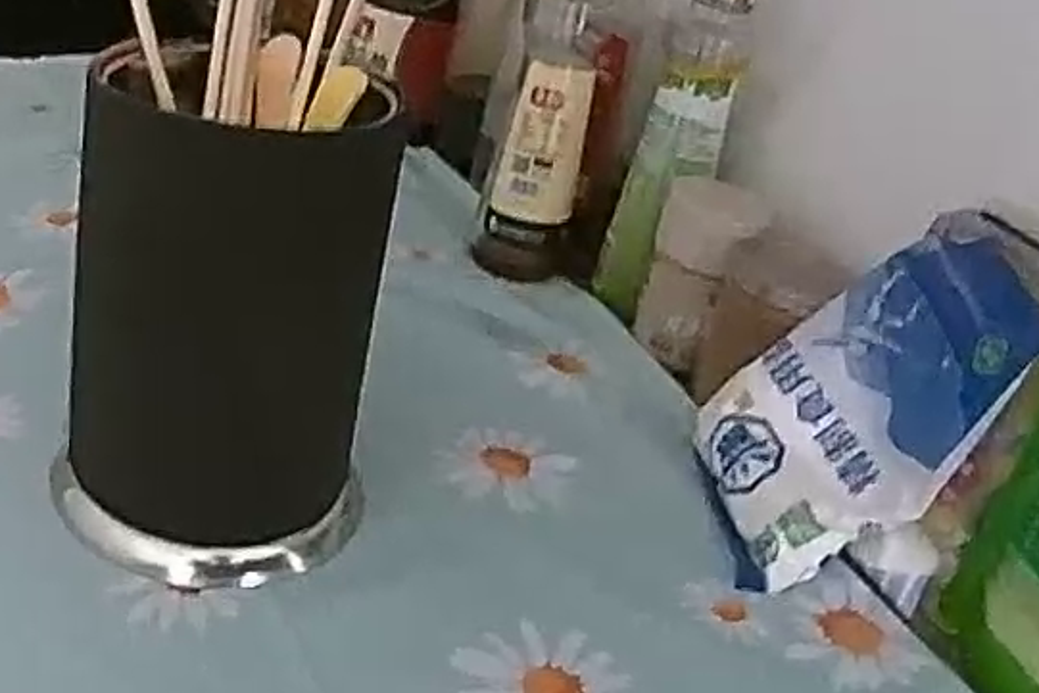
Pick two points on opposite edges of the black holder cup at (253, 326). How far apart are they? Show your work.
Real span ≈ 10.0 cm
Opposite edges: (74, 304), (369, 341)
Span in the image = √((369 - 74)² + (341 - 304)²) = 297 px
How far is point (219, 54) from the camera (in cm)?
40.2
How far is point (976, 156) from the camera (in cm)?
48.7
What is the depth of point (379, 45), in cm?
78.3
